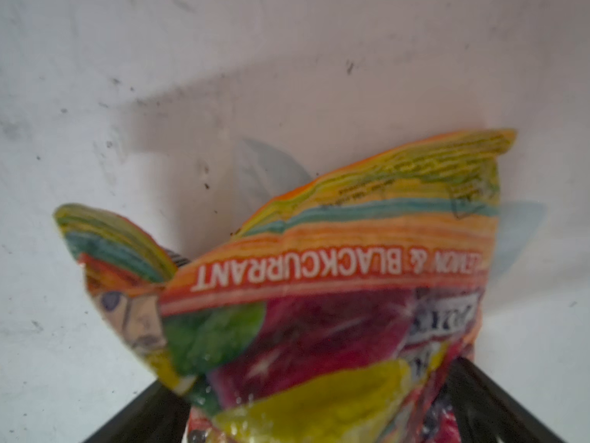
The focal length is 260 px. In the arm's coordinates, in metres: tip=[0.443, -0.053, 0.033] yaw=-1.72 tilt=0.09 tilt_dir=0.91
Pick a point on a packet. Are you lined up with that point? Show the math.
Packet: at (339, 268)
Spot straight below the gripper: (321, 331)
Offset right in the image ~ 0.007 m
Offset up in the image ~ 0.055 m
Image right, in the arm's axes = (cos(yaw), sin(yaw)) = (cos(-1.72), sin(-1.72)) = (-0.149, -0.989)
Image up, in the arm's axes = (-sin(yaw), cos(yaw)) = (0.989, -0.149)
Move = offset right * image right + offset up * image up = 0.007 * (-0.149, -0.989) + 0.055 * (0.989, -0.149) = (0.053, -0.015) m
New position = tip + move = (0.443, -0.053) + (0.053, -0.015) = (0.496, -0.068) m
Length of the move = sqrt(0.053**2 + (-0.015)**2) = 0.055 m
Lined up (within 0.02 m)? 0.055 >= 0.02, so no
